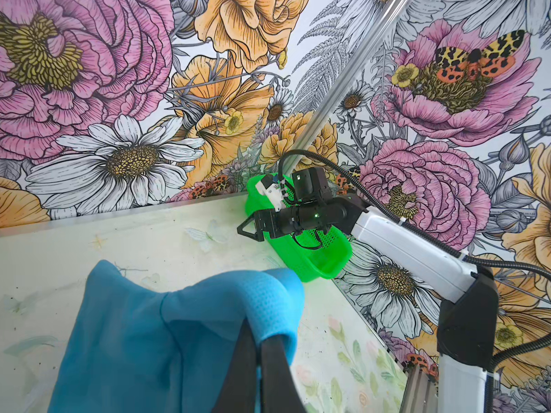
The surface at x=29, y=223 and the surface at x=513, y=144: distance?
About 41.3 inches, straight-line.
So how far away from us is the surface at x=341, y=122 in this picture?
It's 31.2 inches away.
Is the surface at x=66, y=297 more distant from the camera than 30 inches? Reply YES or NO.
NO
what is distance of the surface at x=74, y=120 to the camera
14.0 inches from the camera.
Depth estimate for the surface at x=415, y=264, please.
Maybe 16.4 inches.
Between the surface at x=29, y=223 and the surface at x=23, y=53, which is nearer the lens?
The surface at x=23, y=53 is closer.
